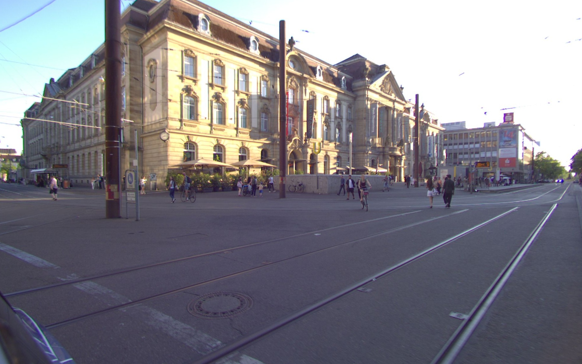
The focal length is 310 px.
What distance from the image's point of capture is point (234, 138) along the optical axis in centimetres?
3815

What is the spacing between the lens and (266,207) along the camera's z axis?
1652cm

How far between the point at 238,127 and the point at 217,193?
13294mm

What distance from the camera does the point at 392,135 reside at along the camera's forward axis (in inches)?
2674

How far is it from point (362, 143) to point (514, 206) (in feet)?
136

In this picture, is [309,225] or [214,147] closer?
[309,225]

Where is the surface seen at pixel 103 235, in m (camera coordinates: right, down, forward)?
(-4.95, 1.38, 8.04)

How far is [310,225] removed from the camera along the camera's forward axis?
1008cm

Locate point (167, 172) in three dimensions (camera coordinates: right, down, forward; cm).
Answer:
(-1297, -99, 3206)

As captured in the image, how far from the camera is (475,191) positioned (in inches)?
1348

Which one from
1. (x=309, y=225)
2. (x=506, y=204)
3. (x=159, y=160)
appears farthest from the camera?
(x=159, y=160)

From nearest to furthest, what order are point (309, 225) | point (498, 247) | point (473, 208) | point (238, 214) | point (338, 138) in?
point (498, 247), point (309, 225), point (238, 214), point (473, 208), point (338, 138)

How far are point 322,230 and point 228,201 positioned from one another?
43.0 ft

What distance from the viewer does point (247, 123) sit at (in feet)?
132

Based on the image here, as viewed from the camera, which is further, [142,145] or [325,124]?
[325,124]

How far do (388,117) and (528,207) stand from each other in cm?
5253

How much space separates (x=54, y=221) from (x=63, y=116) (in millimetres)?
59687

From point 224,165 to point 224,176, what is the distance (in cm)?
132

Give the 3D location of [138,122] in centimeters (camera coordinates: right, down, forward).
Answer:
(-1799, -684, 3595)

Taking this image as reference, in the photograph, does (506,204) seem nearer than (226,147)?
Yes

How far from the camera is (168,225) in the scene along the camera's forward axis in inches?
379

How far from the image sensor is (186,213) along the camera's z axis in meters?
13.1

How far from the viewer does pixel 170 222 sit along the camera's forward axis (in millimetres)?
10308
